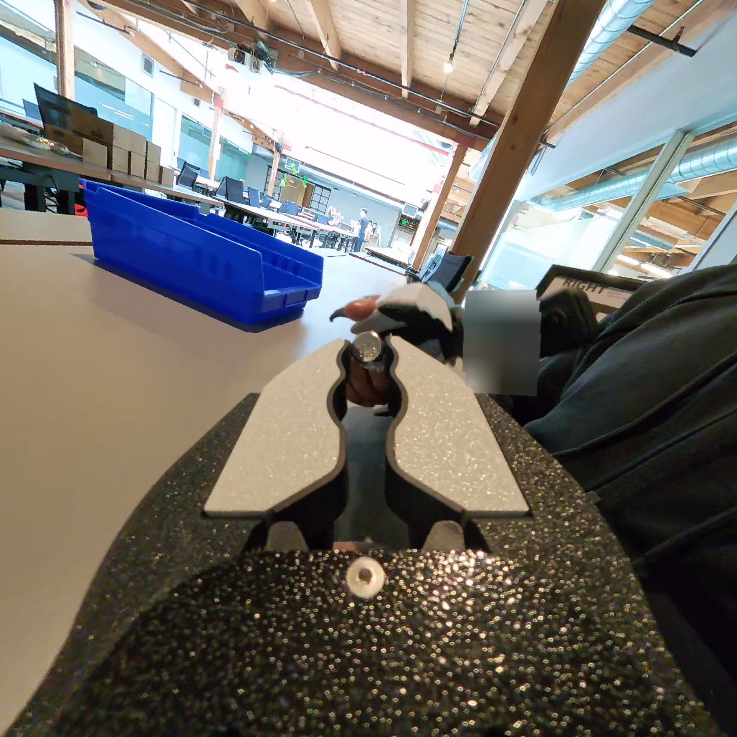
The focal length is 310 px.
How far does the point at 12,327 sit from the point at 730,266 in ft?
2.085

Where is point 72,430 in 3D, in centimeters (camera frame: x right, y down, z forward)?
(-18.4, 3.9, 19.2)

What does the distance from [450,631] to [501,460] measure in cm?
4.0

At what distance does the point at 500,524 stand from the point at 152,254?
0.531 metres

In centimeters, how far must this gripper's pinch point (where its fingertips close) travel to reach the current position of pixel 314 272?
48.8

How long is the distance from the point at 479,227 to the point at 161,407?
1.742 metres

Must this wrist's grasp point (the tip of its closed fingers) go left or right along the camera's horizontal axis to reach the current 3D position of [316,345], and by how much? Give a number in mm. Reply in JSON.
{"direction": "left", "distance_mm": 77}

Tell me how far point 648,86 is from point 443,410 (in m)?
4.498

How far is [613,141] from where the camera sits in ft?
10.057

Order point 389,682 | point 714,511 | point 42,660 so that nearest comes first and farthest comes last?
1. point 389,682
2. point 42,660
3. point 714,511

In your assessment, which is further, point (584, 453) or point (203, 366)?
point (203, 366)

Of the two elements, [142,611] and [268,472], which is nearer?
[142,611]

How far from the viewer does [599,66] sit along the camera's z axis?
11.076ft

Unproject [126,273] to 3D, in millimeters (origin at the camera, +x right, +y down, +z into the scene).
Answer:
(-356, -139, 454)

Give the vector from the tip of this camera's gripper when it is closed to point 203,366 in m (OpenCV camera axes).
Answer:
(-0.163, 0.008, 0.163)

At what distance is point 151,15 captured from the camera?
183.32 inches

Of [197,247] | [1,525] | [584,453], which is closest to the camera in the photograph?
[1,525]

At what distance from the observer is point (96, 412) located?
211 millimetres

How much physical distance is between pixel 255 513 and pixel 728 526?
23.1cm

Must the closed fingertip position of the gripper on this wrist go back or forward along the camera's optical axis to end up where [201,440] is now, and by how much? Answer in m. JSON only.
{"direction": "back", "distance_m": 0.065}

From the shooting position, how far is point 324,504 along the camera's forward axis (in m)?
0.070

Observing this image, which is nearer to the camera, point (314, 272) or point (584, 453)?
point (584, 453)

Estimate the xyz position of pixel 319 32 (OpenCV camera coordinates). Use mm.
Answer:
(-658, -4546, 4187)

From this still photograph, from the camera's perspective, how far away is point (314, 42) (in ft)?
15.642

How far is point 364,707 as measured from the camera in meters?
0.038

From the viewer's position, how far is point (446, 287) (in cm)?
99.0

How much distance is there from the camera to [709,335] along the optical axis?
23.5cm
